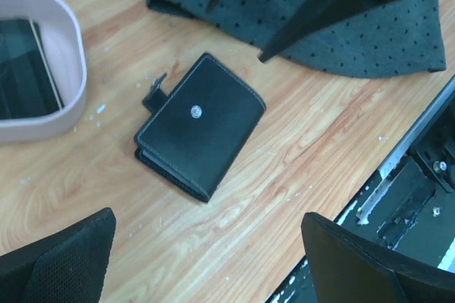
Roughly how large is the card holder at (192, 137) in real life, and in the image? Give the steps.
Real size: about 9.0 cm
Edges: (149, 92), (240, 149)
Apparent size = sqrt((240 - 149)^2 + (149 - 92)^2) = 107 px
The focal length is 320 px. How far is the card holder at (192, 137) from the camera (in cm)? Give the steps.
Depth = focal length * real size / apparent size = 320 * 9.0 / 107 = 26.9 cm
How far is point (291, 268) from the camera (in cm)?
28.6
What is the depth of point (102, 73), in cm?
26.6
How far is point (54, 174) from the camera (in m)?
0.240
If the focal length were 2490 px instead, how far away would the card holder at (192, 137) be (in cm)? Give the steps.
Depth = focal length * real size / apparent size = 2490 * 9.0 / 107 = 209.4 cm
